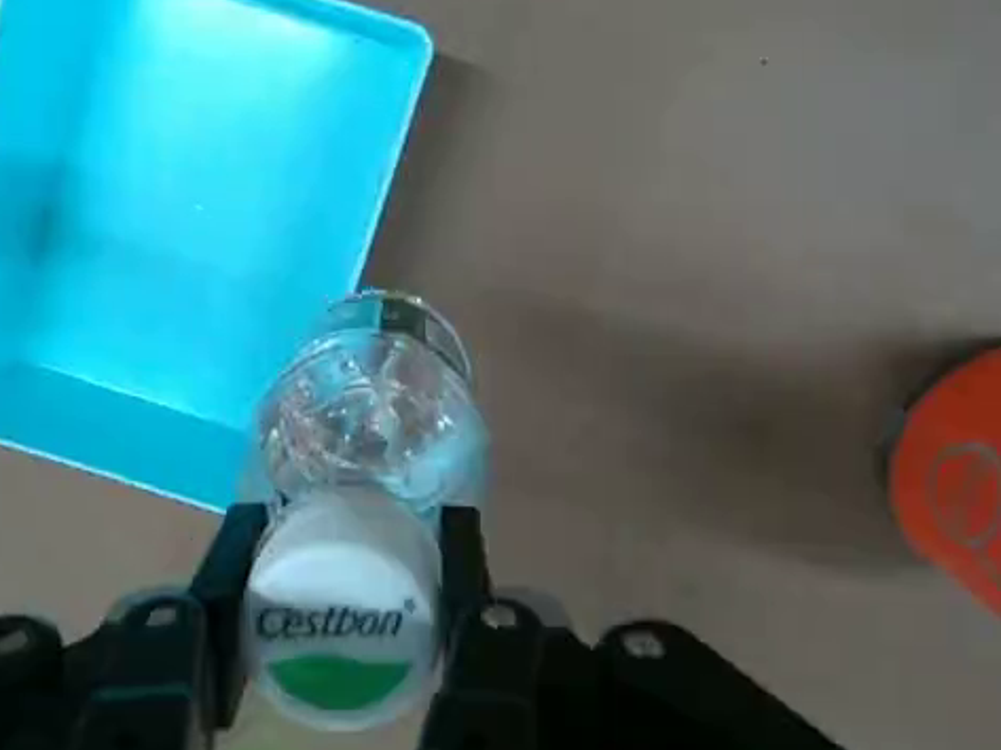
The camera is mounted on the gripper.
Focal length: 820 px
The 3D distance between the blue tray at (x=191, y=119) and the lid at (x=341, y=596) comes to 48.9 centimeters.
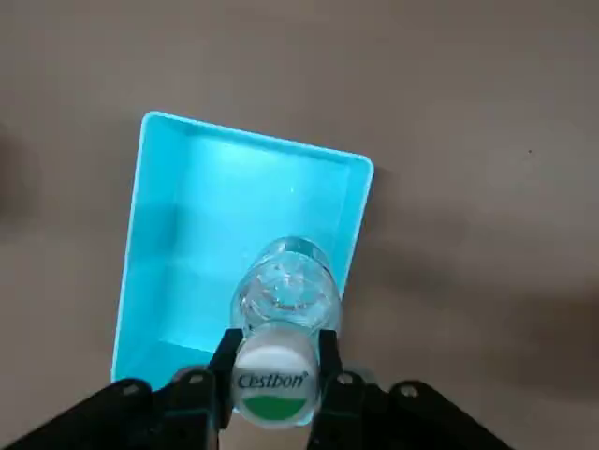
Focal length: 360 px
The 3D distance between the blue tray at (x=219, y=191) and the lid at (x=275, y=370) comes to 38.4 centimeters.
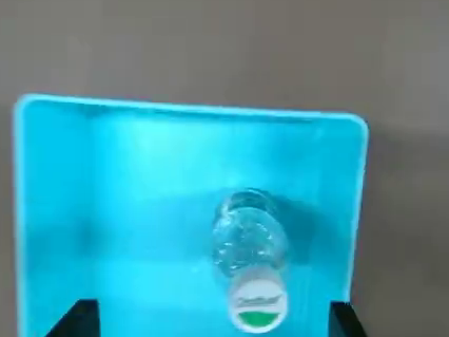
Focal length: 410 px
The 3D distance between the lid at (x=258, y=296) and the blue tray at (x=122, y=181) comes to 21.7 centimeters.
